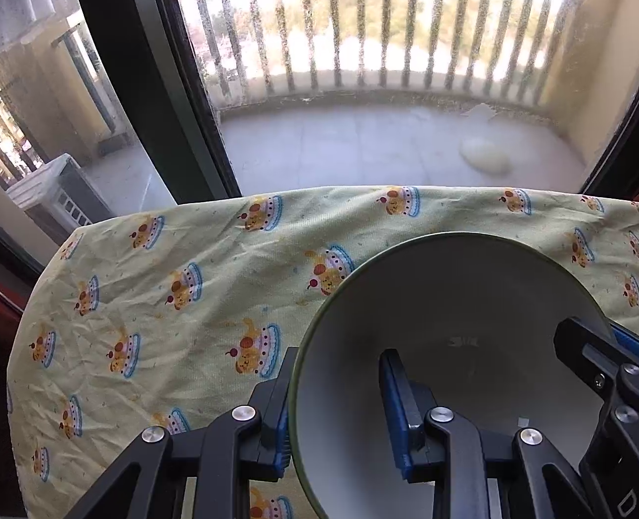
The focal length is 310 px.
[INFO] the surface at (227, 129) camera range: 42 cm.
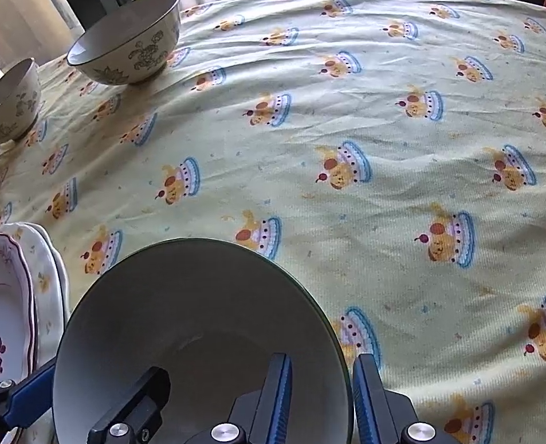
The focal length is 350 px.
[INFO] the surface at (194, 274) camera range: 15 cm.
